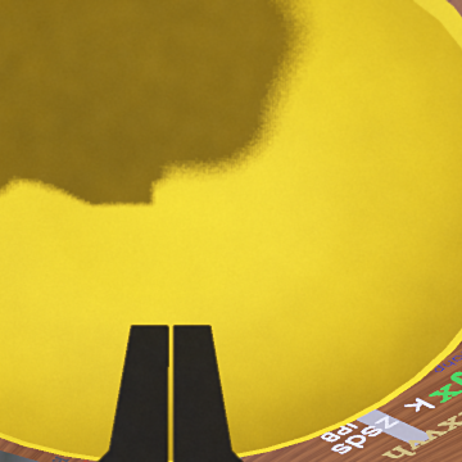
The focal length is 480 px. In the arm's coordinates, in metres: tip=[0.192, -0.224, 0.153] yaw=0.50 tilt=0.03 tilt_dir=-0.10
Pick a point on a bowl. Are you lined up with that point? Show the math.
Bowl: pixel (158, 202)
Spot straight below the gripper: (167, 215)
Offset right in the image ≈ -0.002 m
Offset up in the image ≈ 0.006 m
Image right, in the arm's axes = (cos(yaw), sin(yaw)) = (cos(0.50), sin(0.50)) = (0.878, 0.479)
Image up, in the arm's axes = (-sin(yaw), cos(yaw)) = (-0.479, 0.878)
Move = offset right * image right + offset up * image up = -0.002 * (0.878, 0.479) + 0.006 * (-0.479, 0.878) = (-0.005, 0.004) m
Target = tip + move = (0.192, -0.224) + (-0.005, 0.004) = (0.187, -0.220) m
Distance to move = sqrt((-0.005)^2 + 0.004^2) = 0.006 m
Lined up (within 0.02 m)? 0.006 < 0.02, so yes
